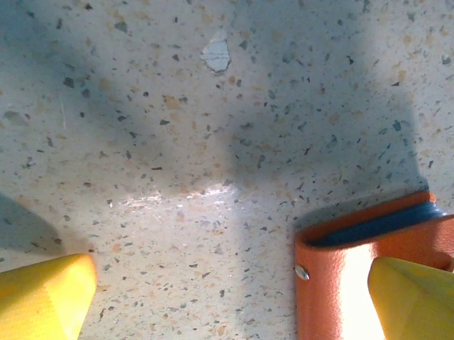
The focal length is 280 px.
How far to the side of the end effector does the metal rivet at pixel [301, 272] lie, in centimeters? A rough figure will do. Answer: Roughly 3 centimeters to the right for the metal rivet at pixel [301, 272].
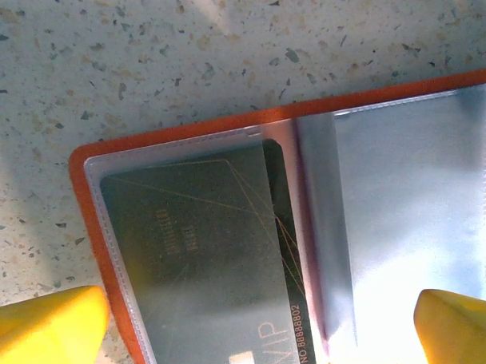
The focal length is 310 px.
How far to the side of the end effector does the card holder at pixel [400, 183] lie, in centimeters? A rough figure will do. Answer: Roughly 5 centimeters to the right for the card holder at pixel [400, 183].
